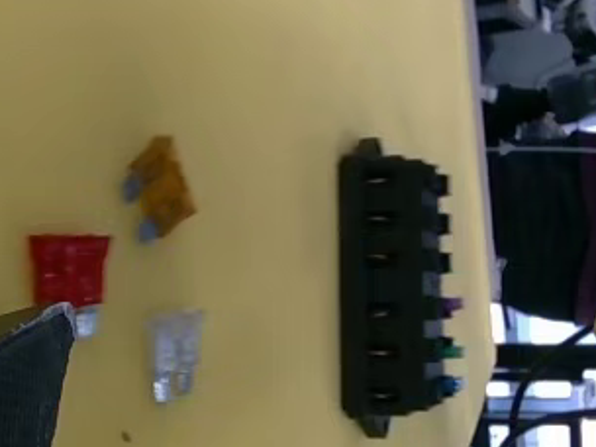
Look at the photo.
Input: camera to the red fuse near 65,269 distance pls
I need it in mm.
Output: 130 mm
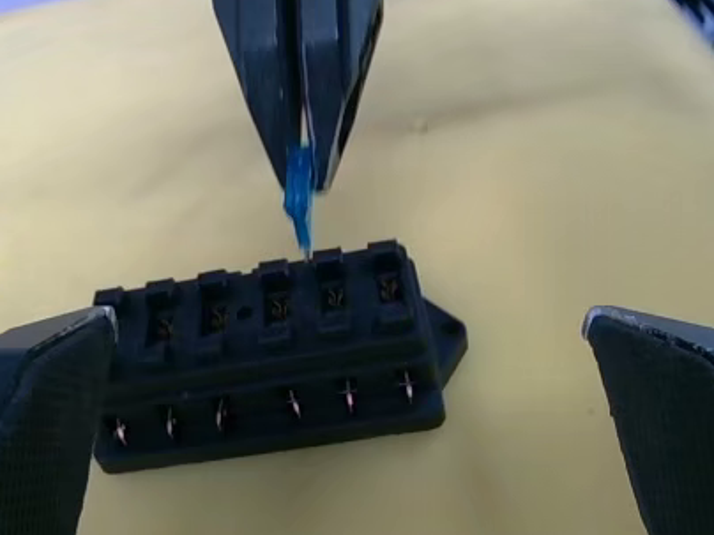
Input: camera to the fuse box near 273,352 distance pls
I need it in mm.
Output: 162 mm
